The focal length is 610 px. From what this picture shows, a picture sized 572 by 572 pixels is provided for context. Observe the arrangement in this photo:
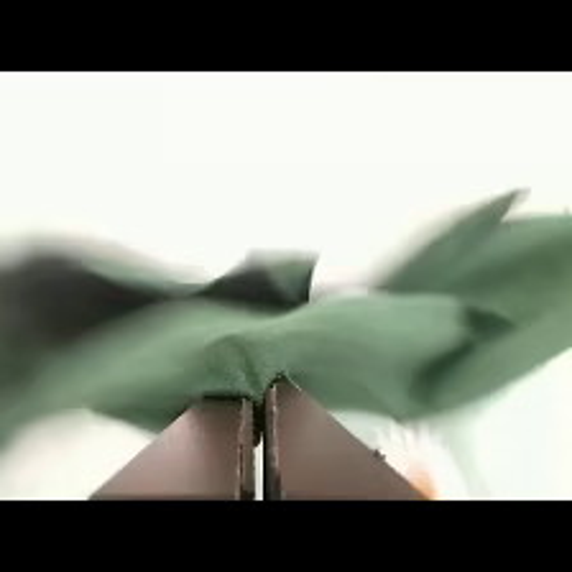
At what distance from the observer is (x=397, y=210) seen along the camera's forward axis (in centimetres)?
73.1

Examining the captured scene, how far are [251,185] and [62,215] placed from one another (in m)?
0.197

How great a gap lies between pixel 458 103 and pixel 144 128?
1.577 feet

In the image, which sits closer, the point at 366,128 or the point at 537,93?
the point at 366,128

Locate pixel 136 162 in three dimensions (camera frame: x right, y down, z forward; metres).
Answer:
(-0.121, -0.125, 0.571)

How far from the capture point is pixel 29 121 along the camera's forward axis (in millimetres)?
526

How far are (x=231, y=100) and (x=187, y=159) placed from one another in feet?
0.299

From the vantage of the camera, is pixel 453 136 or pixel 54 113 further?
pixel 453 136

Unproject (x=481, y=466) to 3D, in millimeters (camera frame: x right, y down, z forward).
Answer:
(229, 181, 652)

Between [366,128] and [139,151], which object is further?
[366,128]

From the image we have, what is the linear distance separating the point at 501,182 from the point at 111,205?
0.553 m

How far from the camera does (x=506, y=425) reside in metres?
0.692

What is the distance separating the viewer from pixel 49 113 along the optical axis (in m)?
0.536

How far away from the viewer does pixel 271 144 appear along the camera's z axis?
0.658 metres

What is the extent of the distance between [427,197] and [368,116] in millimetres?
125

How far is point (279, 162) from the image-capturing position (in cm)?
65.8

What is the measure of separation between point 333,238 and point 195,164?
17.0 centimetres

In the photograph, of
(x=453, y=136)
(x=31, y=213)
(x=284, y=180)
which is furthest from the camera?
(x=453, y=136)

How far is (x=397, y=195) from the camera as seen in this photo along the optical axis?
2.421ft

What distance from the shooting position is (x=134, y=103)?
58.1 cm

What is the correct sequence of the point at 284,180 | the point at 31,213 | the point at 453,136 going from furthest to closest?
the point at 453,136 > the point at 284,180 > the point at 31,213

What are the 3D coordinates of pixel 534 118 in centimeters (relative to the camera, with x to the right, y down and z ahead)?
(40.4, -26.7, 92.3)

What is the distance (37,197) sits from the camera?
1.698ft
